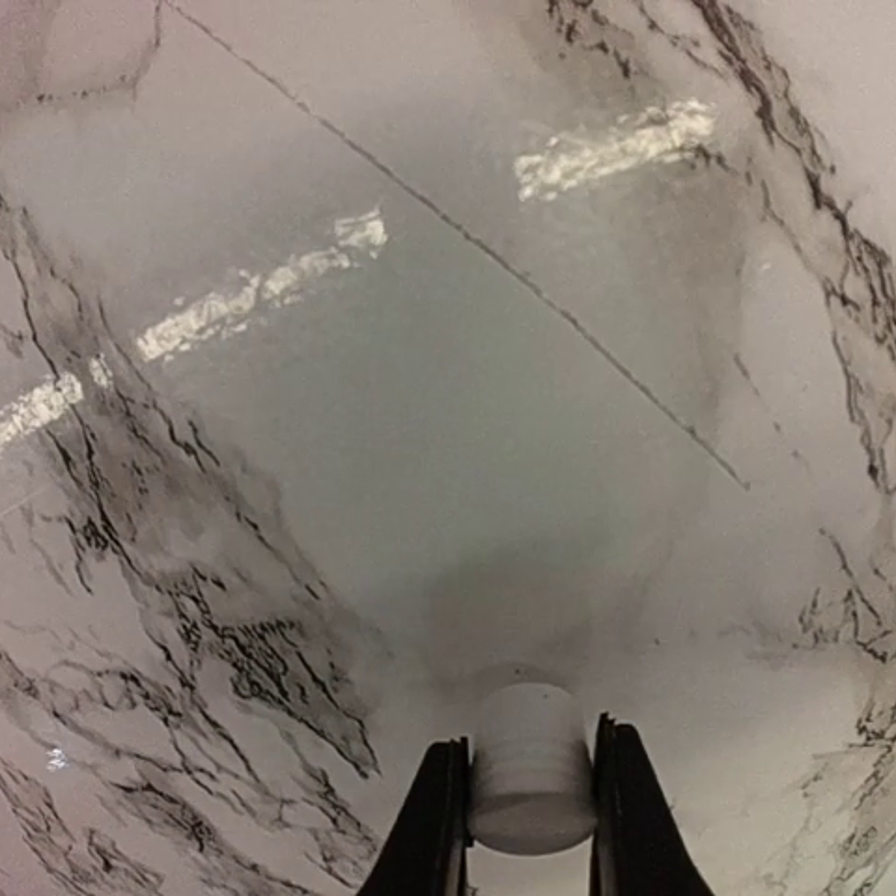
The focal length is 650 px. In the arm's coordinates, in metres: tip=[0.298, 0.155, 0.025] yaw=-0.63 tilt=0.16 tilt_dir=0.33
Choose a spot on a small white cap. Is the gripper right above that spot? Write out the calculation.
Small white cap: pixel (532, 762)
Where the gripper would land: (510, 770)
Gap right in the image ≈ 0.002 m
Gap up in the image ≈ 0.010 m
Image right, in the arm's axes = (cos(yaw), sin(yaw)) = (cos(-0.63), sin(-0.63)) = (0.808, -0.589)
Image up, in the arm's axes = (-sin(yaw), cos(yaw)) = (0.589, 0.808)
Move = gap right · image right + gap up · image up = 0.002 · (0.808, -0.589) + 0.010 · (0.589, 0.808) = (0.008, 0.007) m
Goal = tip + move = (0.298, 0.155) + (0.008, 0.007) = (0.306, 0.162) m
Distance to move = √(0.008² + 0.007²) = 0.011 m
Lined up (within 0.02 m)? 0.011 < 0.02, so yes
